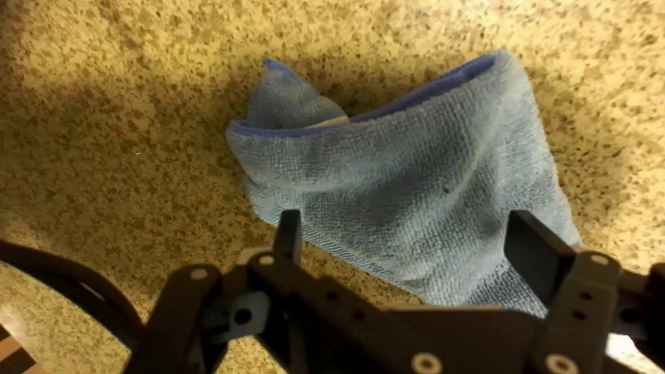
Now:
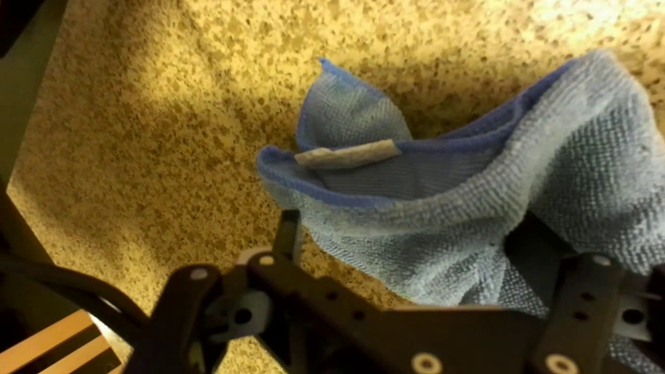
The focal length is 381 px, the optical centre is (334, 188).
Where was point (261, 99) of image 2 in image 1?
[174, 86]
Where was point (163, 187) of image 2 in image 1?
[75, 171]
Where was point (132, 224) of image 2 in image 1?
[41, 212]
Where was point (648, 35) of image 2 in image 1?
[465, 43]
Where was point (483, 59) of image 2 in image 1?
[357, 56]
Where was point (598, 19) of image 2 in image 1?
[434, 29]
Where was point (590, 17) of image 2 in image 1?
[428, 28]
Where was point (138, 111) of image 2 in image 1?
[44, 97]
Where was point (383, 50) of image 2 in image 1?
[281, 45]
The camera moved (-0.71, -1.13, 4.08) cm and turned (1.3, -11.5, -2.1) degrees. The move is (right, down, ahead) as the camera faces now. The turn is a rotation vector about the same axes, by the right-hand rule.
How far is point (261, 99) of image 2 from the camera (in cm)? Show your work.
Match in image 1: (174, 86)
Lens distortion: small
Without the rotation = (174, 86) rotated by (-1.3, 11.5, 2.1) degrees = (262, 97)
Parallax in y = 97 − 99 = -2 px, too small to triangulate
Estimated depth ≈ 23.2 cm
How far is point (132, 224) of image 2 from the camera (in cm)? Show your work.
Match in image 1: (41, 212)
Lens distortion: small
Without the rotation = (41, 212) rotated by (-1.3, 11.5, 2.1) degrees = (147, 209)
Parallax in x = 147 − 132 = 15 px
Pixels from centre = 147 − 334 = -187 px
Depth = (focal length × move right − pixels from centre × move ahead) ÷ parallax = (381 × (-0.71) − (-187) × 4.08) ÷ 15 = (-270.51 − (-762.96)) ÷ 15 = 492.45 ÷ 15 = 32.8 cm
